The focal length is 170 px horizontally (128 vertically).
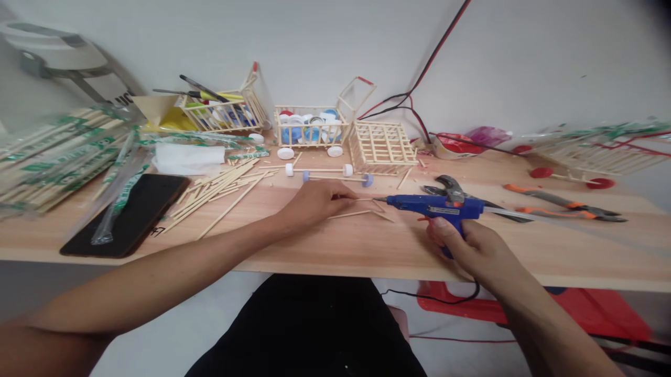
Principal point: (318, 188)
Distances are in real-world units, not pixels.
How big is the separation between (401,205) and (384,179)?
12.0 centimetres

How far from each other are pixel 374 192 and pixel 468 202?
0.14 metres

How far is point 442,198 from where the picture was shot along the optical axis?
0.680 feet

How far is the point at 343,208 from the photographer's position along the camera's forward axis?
0.842 ft

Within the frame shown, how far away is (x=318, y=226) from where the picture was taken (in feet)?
0.84

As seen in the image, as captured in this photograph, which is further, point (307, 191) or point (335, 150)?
point (335, 150)

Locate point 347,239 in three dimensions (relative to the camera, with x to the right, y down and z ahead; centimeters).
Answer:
(4.3, 10.0, 24.7)

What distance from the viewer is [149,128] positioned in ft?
0.96

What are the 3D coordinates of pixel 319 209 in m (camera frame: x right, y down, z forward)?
(0.002, 0.036, 0.209)

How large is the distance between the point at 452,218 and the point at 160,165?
1.496 feet

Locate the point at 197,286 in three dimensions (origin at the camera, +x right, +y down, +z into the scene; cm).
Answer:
(-12.6, 13.6, 17.4)

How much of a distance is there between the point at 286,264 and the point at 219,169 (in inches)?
9.80

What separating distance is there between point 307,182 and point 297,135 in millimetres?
150

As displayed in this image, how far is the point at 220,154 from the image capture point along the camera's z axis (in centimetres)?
31.4

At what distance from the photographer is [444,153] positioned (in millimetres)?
378

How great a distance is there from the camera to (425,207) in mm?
213

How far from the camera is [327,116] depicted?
1.066 feet

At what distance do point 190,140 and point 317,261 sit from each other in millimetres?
358

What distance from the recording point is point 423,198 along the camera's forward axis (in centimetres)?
21.5

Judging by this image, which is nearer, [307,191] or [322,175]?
[307,191]
